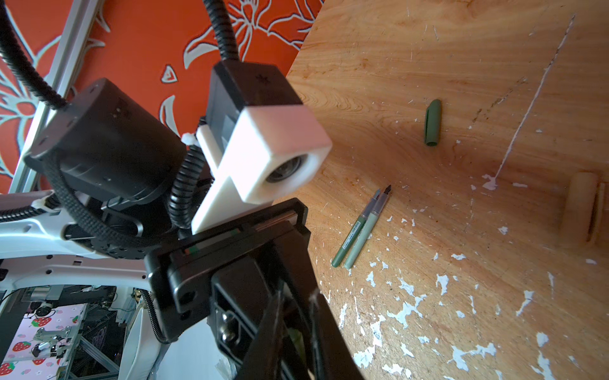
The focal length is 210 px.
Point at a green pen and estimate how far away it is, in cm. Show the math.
Position in the image: (358, 224)
Opposite edges: (333, 266), (379, 189)
Size in the image = √((379 - 333)² + (266 - 189)²) = 90 px
Physical size ≈ 12.4 cm
Distance from the camera = focal length × physical size / size in the image = 210 × 12.4 / 90 = 28.9 cm
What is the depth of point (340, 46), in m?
0.49
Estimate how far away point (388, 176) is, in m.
0.30
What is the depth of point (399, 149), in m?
0.30
